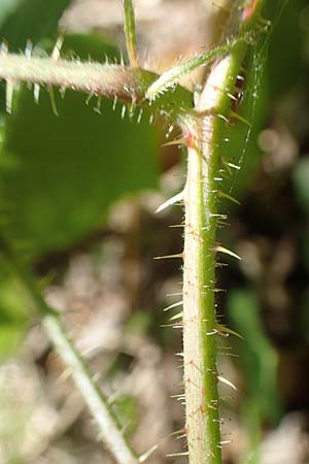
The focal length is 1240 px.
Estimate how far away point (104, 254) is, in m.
0.307
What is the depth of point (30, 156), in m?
0.263
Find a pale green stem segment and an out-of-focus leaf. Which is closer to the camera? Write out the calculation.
Pale green stem segment: at (185, 69), depth ~ 15.8 cm
Out-of-focus leaf: at (255, 352), depth ~ 25.7 cm
Depths: 15.8 < 25.7
Answer: pale green stem segment
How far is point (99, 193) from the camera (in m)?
0.273
